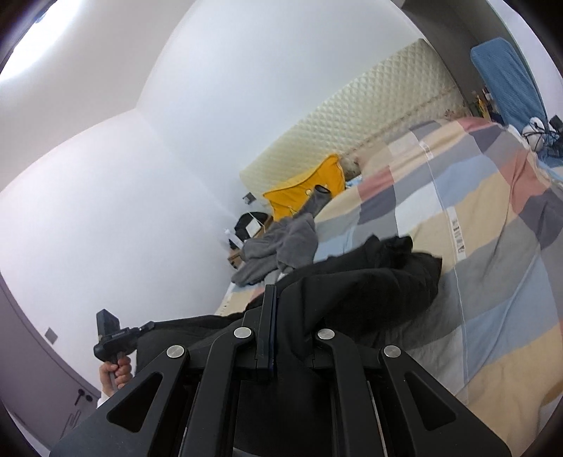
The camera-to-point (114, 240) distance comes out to 4 feet.
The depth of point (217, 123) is 5 feet.
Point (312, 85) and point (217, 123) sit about 3 feet from each other.
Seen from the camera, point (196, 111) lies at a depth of 5 feet.
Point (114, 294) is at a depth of 4 feet.
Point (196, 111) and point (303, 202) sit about 4 feet from each other.
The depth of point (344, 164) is 4 feet.
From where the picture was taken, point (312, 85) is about 4 feet away.
